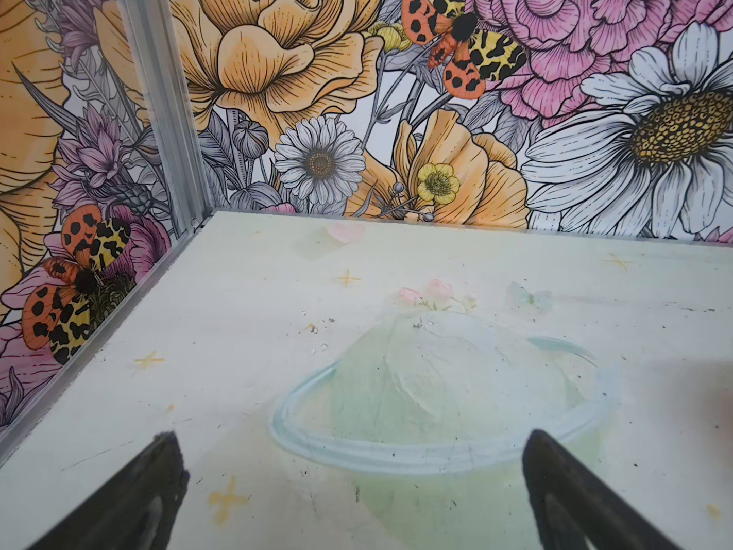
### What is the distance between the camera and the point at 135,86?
The estimated depth of the point at 135,86 from the camera is 0.396m.

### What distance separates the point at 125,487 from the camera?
In camera coordinates, the point at 125,487 has a depth of 0.074m.

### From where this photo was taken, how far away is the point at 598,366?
Relative to the camera, the point at 598,366 sits at a depth of 0.310m.

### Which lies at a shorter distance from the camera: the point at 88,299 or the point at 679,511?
The nearer to the camera, of the point at 88,299 and the point at 679,511, is the point at 679,511.

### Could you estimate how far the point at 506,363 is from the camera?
The photo places the point at 506,363 at a depth of 0.308m.

